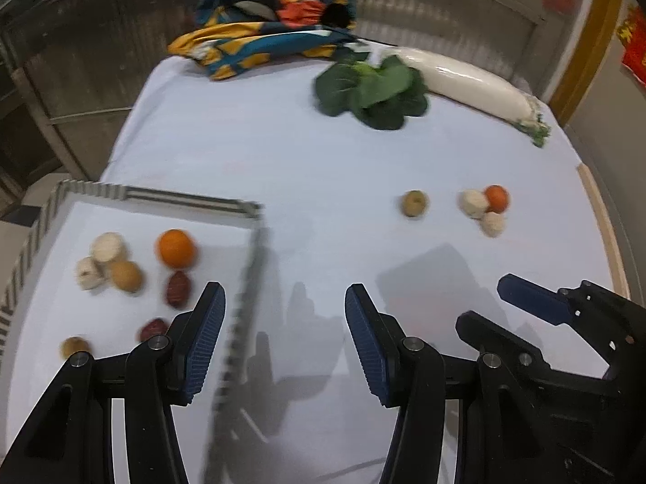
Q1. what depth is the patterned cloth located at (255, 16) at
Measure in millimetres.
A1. ~412 mm

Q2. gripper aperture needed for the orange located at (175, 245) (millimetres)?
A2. ~33 mm

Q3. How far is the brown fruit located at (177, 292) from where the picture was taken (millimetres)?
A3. ~191 mm

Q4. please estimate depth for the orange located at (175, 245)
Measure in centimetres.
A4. ~20.1 cm

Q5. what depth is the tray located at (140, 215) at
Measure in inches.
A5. ~9.6 in

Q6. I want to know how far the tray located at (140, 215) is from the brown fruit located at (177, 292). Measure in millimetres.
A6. ~99 mm

